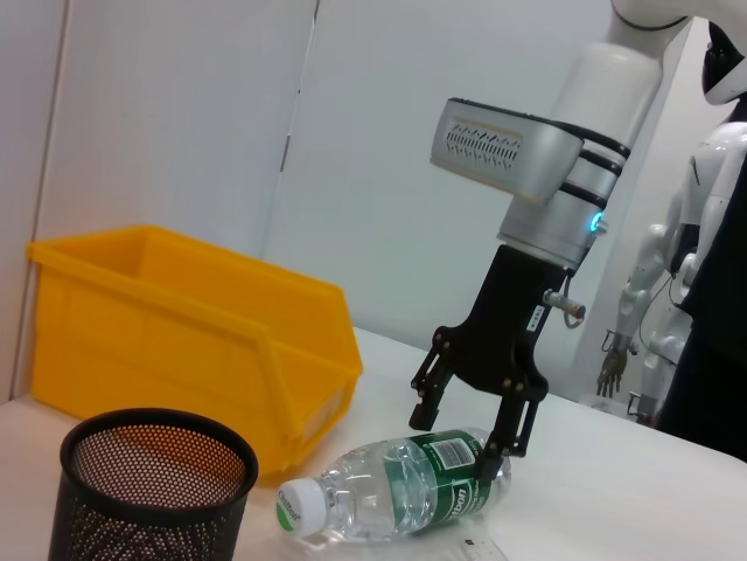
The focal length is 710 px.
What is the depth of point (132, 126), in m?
0.55
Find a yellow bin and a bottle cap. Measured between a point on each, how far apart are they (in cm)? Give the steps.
Yellow bin: pixel (156, 318), depth ≈ 46.1 cm
Bottle cap: pixel (301, 497), depth ≈ 40.8 cm
Gap in the image plane ≈ 14.0 cm
Depth gap = 46.1 − 40.8 = 5.3 cm
Total distance = √(gap in the image plane² + depth gap²) = √(14.0² + 5.3²) = 15.0 cm
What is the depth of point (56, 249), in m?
0.50
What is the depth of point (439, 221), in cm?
82.6
